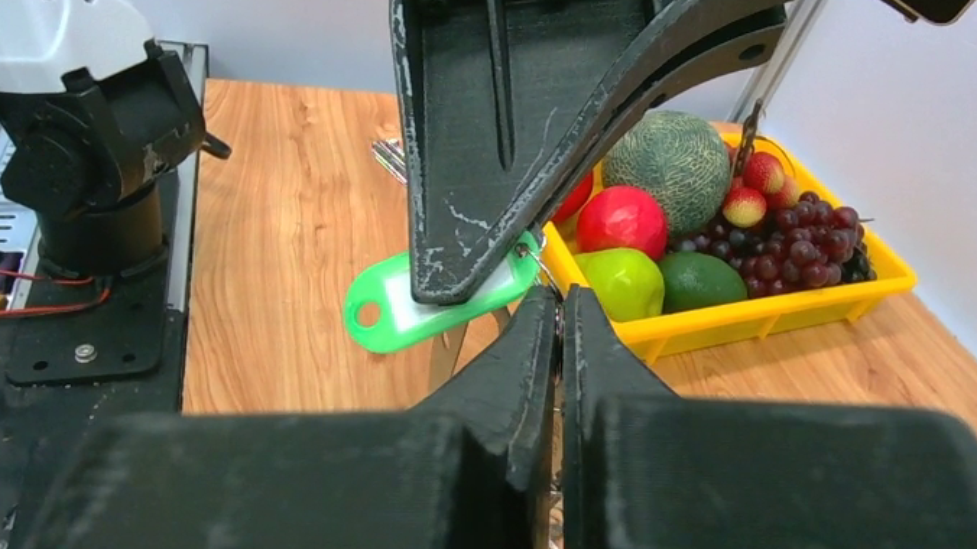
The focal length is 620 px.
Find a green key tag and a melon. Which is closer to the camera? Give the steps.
Green key tag: at (414, 322), depth ≈ 14.0 cm
Melon: at (669, 159), depth ≈ 53.8 cm
Comparison: 14.0 < 53.8
Closer: green key tag
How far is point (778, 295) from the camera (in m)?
0.530
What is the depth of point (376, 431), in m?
0.034
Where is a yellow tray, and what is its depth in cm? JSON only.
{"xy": [669, 334], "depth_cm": 44.3}
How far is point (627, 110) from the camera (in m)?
0.157
